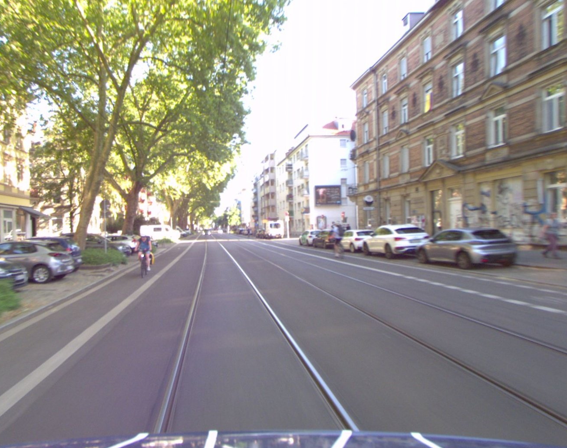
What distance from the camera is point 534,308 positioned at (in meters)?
8.88

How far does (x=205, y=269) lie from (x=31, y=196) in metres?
28.6

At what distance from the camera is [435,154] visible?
2841 centimetres

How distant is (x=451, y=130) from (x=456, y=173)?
9.42ft

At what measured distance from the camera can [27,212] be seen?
31781mm

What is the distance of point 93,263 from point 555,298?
1606 centimetres

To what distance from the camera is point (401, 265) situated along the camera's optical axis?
18368mm

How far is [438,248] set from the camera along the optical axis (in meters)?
16.5

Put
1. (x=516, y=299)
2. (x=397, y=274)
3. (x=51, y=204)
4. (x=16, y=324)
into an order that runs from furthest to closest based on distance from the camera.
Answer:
(x=51, y=204)
(x=397, y=274)
(x=516, y=299)
(x=16, y=324)

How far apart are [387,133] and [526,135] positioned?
14114 mm

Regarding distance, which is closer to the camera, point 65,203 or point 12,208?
point 12,208

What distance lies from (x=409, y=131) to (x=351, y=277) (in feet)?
68.9

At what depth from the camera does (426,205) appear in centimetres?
2938

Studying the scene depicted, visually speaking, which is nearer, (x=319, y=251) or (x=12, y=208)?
(x=319, y=251)

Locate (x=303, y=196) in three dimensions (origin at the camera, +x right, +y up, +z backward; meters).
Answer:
(2.24, 4.14, -63.21)

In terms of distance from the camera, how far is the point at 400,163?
32.8 metres

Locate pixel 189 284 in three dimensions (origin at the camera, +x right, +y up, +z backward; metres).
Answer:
(-2.91, -1.85, -11.54)

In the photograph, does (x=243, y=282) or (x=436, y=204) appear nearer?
(x=243, y=282)

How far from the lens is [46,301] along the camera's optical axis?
31.3ft

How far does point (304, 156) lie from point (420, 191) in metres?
33.2

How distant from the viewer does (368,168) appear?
38.9m

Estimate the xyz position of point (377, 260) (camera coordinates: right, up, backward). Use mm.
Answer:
(4459, -1869, -21226)

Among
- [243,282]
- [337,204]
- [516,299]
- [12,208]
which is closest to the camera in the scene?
[516,299]
